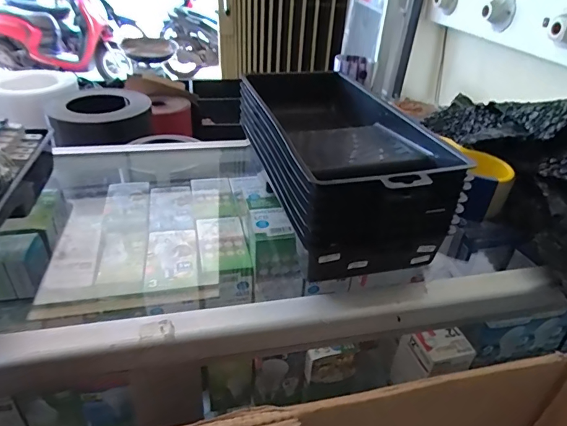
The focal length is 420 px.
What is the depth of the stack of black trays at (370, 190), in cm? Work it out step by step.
Endpoints: (261, 163), (473, 163)
Physical span ≈ 25.4 cm
Span in the image = 473 - 261 = 212 px
Depth = focal length · physical span / span in the image = 420 · 25.4 / 212 = 50.3 cm
